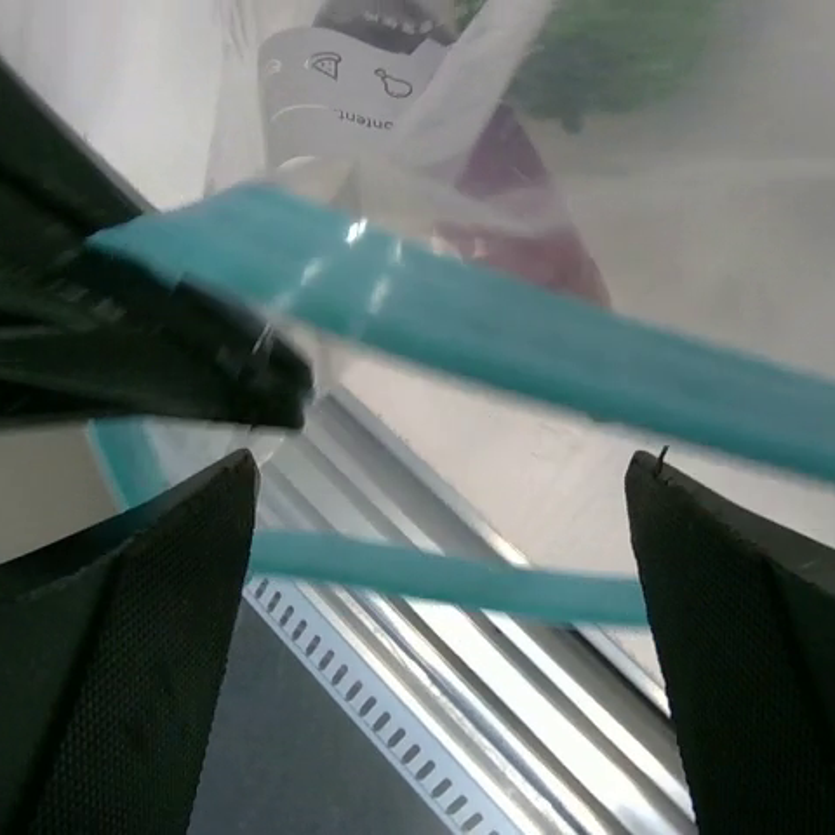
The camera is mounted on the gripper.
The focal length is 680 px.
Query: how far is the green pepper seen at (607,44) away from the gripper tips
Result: 188 mm
